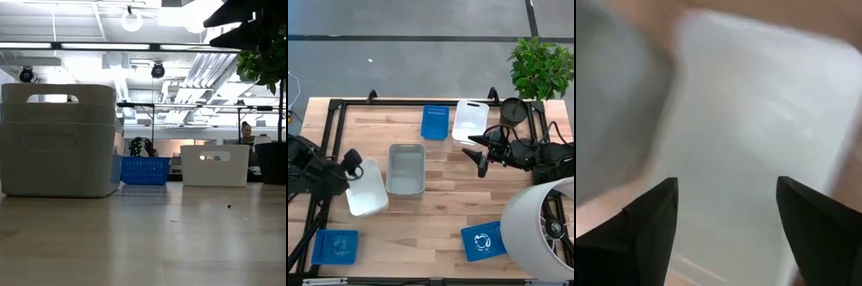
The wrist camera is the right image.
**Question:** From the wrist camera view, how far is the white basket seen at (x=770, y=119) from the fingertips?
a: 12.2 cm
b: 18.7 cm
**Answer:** b

